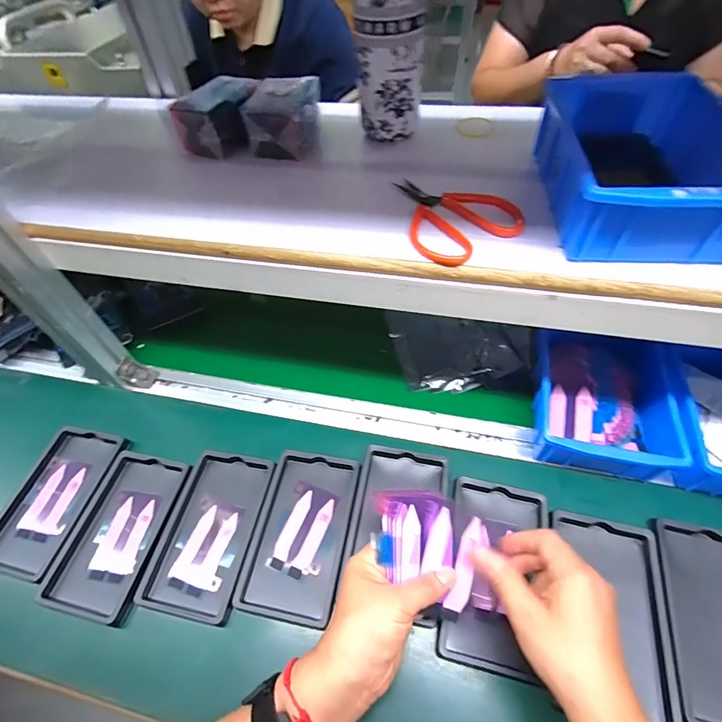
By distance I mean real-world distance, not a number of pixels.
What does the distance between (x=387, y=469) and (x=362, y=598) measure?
0.162m

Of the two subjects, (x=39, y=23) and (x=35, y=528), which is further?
(x=39, y=23)

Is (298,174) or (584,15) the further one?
(584,15)

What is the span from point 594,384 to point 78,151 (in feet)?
2.070

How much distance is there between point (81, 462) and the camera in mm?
483

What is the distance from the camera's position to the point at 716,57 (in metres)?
0.747

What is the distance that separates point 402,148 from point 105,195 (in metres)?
0.337

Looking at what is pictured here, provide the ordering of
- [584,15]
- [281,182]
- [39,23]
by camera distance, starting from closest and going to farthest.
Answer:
[281,182], [584,15], [39,23]

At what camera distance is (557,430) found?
1.482ft

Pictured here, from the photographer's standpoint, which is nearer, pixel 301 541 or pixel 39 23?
pixel 301 541

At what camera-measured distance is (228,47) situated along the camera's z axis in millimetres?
820

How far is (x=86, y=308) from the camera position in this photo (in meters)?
0.470

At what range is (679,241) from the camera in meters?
0.291

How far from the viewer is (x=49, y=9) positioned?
3.567ft

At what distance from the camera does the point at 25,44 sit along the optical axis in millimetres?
1049

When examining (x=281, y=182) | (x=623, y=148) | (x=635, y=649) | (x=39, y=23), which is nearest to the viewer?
(x=635, y=649)

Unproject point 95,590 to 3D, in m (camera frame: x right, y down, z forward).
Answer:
(-0.264, 0.228, 0.403)

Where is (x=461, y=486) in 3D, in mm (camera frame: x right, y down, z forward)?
(106, 131, 426)

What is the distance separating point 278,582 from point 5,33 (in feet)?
4.637

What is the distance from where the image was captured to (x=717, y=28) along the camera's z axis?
715 millimetres

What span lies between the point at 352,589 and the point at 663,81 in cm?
50.2

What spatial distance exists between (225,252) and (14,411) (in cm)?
42.3

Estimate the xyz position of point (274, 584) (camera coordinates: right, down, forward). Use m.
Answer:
(-0.085, 0.218, 0.397)
